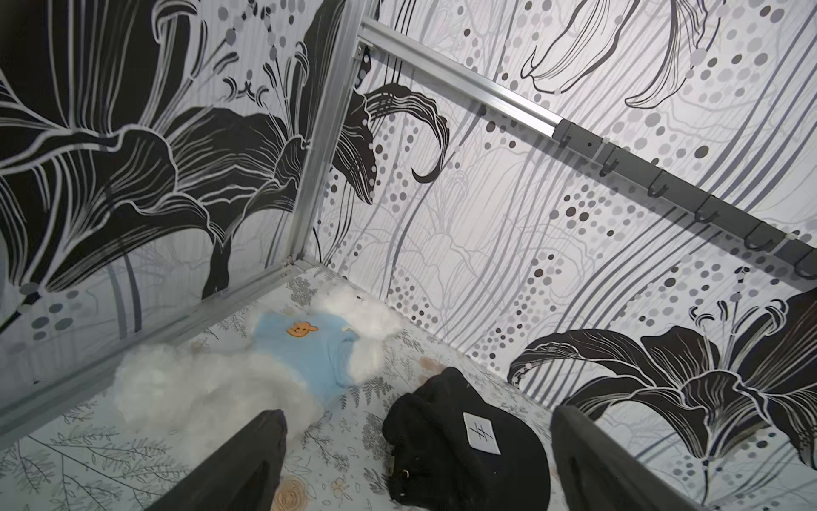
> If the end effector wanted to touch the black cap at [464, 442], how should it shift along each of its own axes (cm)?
Right: 5.9 cm, down: 23.8 cm and forward: 14.2 cm.
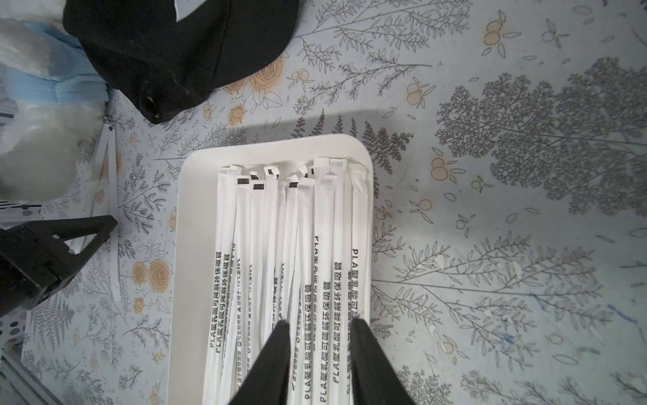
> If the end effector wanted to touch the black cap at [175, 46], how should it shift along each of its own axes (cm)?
Left: 14.3 cm, up: 11.6 cm and forward: 19.7 cm.
